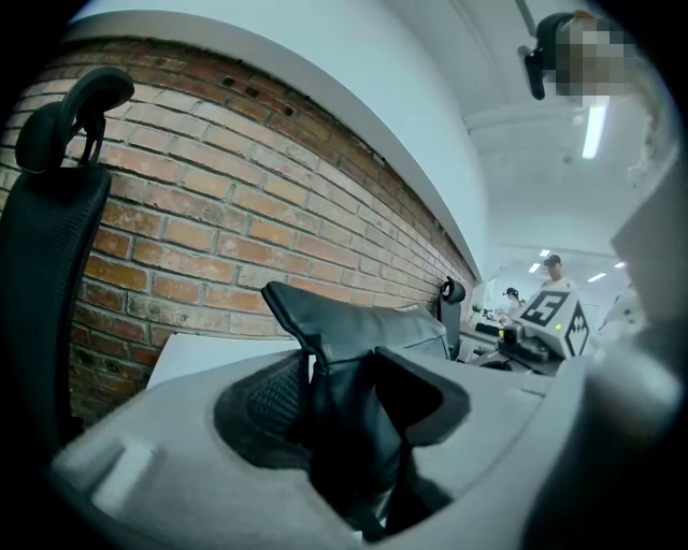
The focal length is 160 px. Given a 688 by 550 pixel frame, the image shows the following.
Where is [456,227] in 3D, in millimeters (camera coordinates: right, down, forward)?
(684, -275, 846)

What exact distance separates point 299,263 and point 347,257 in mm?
166

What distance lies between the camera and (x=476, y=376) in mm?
45

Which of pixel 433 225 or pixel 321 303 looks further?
pixel 433 225

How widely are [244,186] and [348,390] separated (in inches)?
16.49

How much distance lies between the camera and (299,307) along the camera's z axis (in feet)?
0.316

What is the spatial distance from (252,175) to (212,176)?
0.296ft

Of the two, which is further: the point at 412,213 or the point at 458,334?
the point at 458,334

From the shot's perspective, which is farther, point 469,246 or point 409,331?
point 469,246

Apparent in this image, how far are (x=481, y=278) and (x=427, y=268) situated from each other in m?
1.681

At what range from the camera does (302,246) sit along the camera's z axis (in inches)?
16.69

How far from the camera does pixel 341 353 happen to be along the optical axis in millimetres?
90

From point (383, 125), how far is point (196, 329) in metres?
0.724

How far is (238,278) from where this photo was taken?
33.4 centimetres

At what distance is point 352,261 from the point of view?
21.15 inches

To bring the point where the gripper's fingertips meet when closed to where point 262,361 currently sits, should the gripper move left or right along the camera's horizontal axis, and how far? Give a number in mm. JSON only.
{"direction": "left", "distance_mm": 49}

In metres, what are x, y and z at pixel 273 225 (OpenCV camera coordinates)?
(-0.169, -0.116, 0.369)

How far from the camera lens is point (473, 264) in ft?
4.710

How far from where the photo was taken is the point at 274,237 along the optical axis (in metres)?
0.375

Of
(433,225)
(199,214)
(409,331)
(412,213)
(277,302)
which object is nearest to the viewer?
(277,302)

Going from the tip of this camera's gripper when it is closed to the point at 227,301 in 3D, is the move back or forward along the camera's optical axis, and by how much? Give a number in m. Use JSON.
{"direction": "forward", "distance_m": 0.213}

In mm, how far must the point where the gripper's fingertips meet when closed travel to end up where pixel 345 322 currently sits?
21

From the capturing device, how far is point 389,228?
0.639 meters

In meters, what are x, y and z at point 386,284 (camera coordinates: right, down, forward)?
(0.184, 0.049, 0.672)

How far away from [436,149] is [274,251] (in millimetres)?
800

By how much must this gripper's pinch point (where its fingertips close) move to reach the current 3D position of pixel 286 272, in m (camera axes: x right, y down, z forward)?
(-0.153, -0.054, 0.295)

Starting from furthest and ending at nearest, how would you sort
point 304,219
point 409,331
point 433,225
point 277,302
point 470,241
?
point 470,241 → point 433,225 → point 304,219 → point 409,331 → point 277,302
